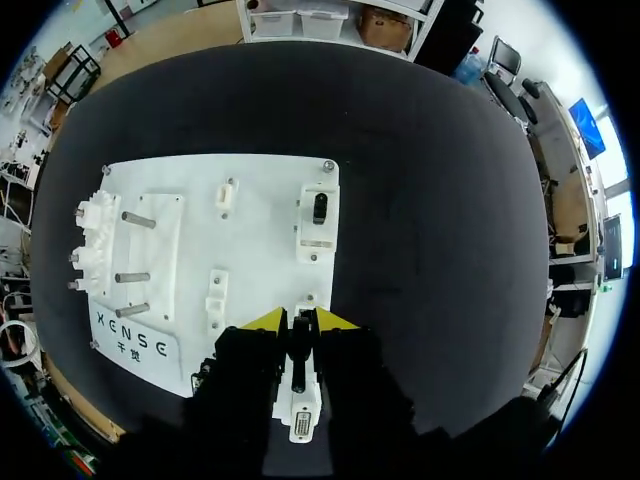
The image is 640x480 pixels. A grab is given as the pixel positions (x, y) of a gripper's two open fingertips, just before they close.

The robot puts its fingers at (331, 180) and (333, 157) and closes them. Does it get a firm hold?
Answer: Yes

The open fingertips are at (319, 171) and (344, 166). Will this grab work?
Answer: No

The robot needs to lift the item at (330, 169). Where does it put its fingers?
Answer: [[328, 157], [331, 180]]

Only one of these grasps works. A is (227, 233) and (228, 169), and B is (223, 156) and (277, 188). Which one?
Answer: A

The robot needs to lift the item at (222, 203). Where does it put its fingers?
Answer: [[209, 197], [246, 198]]

